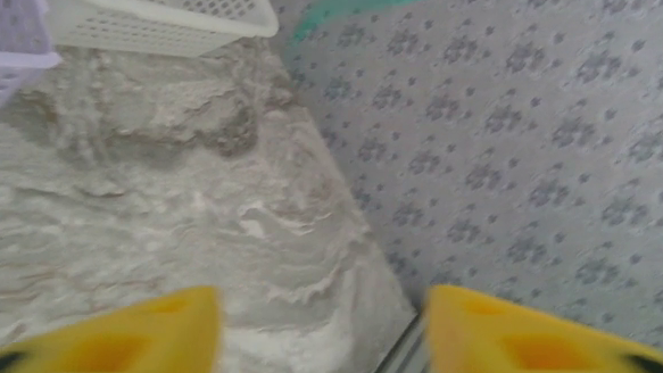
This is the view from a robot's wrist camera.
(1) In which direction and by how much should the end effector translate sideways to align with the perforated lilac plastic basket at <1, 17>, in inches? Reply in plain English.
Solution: The arm's lateral step to align the jaws with the perforated lilac plastic basket at <1, 17> is 9.0 inches to the left.
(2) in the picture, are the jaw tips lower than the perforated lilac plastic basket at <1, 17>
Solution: Yes.
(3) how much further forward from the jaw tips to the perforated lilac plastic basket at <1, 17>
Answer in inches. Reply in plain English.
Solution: Looking down the gripper's axis, the fingertips are behind the perforated lilac plastic basket at <1, 17> by 9.9 inches.
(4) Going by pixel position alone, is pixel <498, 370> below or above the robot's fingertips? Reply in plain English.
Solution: Pixel <498, 370> appears below the robot's fingertips in the photo.
